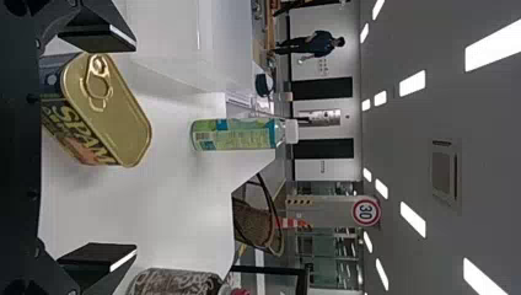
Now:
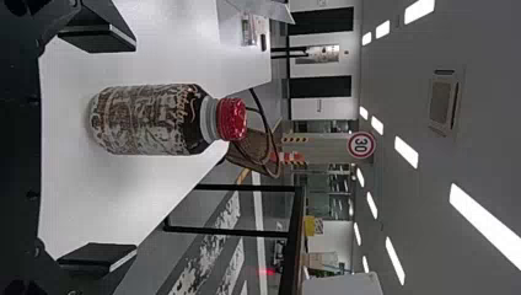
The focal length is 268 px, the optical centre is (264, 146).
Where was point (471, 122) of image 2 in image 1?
[474, 194]
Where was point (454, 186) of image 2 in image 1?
[466, 261]
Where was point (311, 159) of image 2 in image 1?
[316, 222]
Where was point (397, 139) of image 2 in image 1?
[403, 205]
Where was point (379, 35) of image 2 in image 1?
[377, 103]
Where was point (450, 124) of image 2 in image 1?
[454, 195]
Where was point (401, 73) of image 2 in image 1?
[401, 140]
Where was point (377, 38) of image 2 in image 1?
[376, 106]
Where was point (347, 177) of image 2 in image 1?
[354, 241]
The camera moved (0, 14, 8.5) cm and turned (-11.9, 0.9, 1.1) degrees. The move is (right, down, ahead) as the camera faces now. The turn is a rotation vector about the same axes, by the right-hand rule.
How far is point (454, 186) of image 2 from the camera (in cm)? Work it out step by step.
Match in image 1: (466, 261)
Lens distortion: small
Without the rotation = (466, 261) rotated by (11.9, -0.9, -1.1) degrees = (449, 195)
Parallax in y = 195 - 186 = 9 px, too small to triangulate
Estimated depth ≈ 325.1 cm
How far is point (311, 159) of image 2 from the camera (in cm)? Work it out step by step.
Match in image 1: (316, 222)
Lens distortion: small
Without the rotation = (316, 222) rotated by (11.9, -0.9, -1.1) degrees = (311, 163)
Parallax in y = 163 - 159 = 4 px, too small to triangulate
Estimated depth ≈ 660.1 cm
